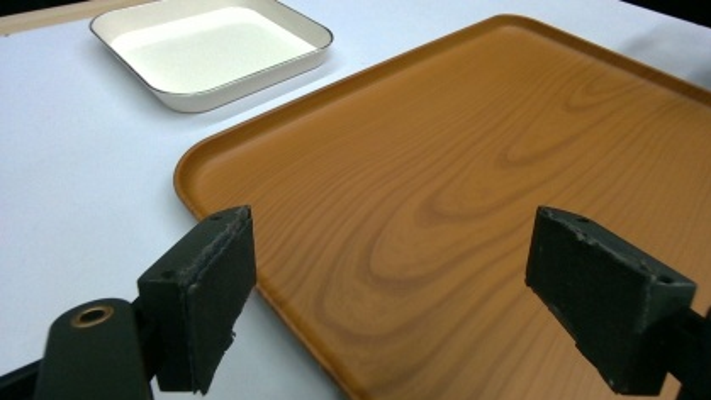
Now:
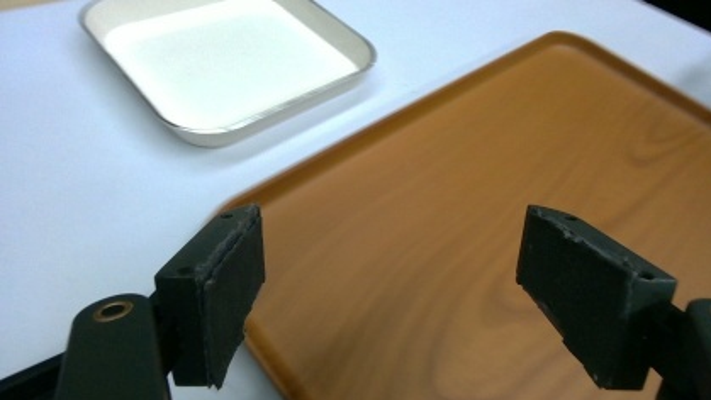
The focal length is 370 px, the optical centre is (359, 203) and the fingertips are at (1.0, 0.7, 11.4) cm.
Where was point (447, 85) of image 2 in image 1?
[395, 57]
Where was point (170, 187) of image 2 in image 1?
[159, 141]
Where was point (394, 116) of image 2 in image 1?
[346, 79]
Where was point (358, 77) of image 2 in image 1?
[316, 54]
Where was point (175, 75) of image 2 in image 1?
[167, 63]
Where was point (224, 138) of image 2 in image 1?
[204, 103]
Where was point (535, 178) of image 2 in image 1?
[473, 124]
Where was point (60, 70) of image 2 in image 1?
[73, 66]
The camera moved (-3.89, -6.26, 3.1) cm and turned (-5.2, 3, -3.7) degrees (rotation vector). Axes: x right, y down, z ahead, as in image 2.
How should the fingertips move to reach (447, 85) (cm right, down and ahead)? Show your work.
Match in image 1: (395, 57)
Lens distortion: small
With the camera's turn undone = (395, 57) rotated by (5.2, -3, 3.7) degrees = (387, 20)
Parallax in y = 20 - 85 = -65 px
Pixels from centre = 20 - 203 = -183 px
Depth = (focal length * move down - pixels from centre * move ahead) / parallax = (370 * (-6.26) - (-183) * 3.1) / (-65) = (-2316.2 - (-567.3)) / (-65) = -1748.9 / (-65) = 26.9 cm
Right of the camera = (x - centre x) * depth / focal length = (447 - 359) * 26.9 / 370 = 6.4 cm
Down from the camera = (y - centre y) * depth / focal length = (85 - 203) * 26.9 / 370 = -8.6 cm
From the fingertips = (right, down, depth) - fingertips = (6.4, -8.6, 26.9) - (1.0, 0.7, 11.4) = (5.4, -9.3, 15.5) cm
If I closed now, would that point be between the fingertips? no
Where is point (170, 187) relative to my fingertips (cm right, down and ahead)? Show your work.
Match in image 1: (159, 141)
Lens distortion: small
With the camera's turn undone = (159, 141) rotated by (5.2, -3, 3.7) degrees = (134, 89)
Parallax in y = 89 - 187 = -98 px
Pixels from centre = 89 - 203 = -114 px
Depth = (focal length * move down - pixels from centre * move ahead) / parallax = (370 * (-6.26) - (-114) * 3.1) / (-98) = (-2316.2 - (-353.4)) / (-98) = -1962.8 / (-98) = 20.0 cm
Right of the camera = (x - centre x) * depth / focal length = (170 - 359) * 20.0 / 370 = -10.2 cm
Down from the camera = (y - centre y) * depth / focal length = (187 - 203) * 20.0 / 370 = -0.9 cm
From the fingertips = (right, down, depth) - fingertips = (-10.2, -0.9, 20.0) - (1.0, 0.7, 11.4) = (-11.2, -1.6, 8.6) cm
If I closed now, would that point be between the fingertips? no
